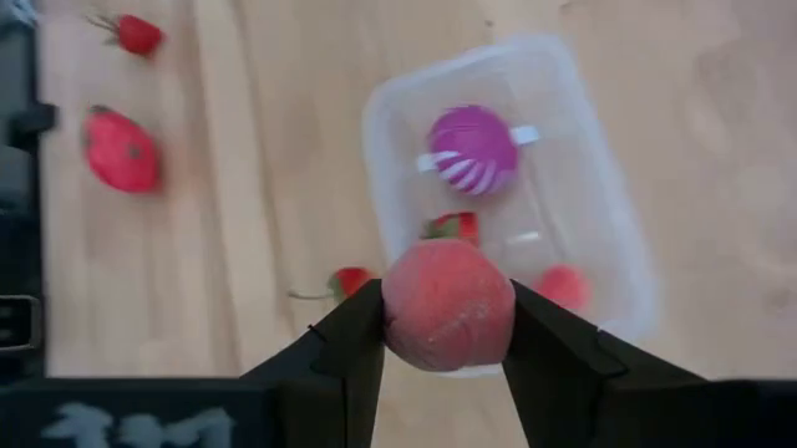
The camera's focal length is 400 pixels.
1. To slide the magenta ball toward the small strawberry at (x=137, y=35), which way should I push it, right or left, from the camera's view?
left
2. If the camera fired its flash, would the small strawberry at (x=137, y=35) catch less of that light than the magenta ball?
yes
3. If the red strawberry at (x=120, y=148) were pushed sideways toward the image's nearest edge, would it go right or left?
left
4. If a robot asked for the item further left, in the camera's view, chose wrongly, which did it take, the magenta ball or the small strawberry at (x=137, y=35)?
the magenta ball
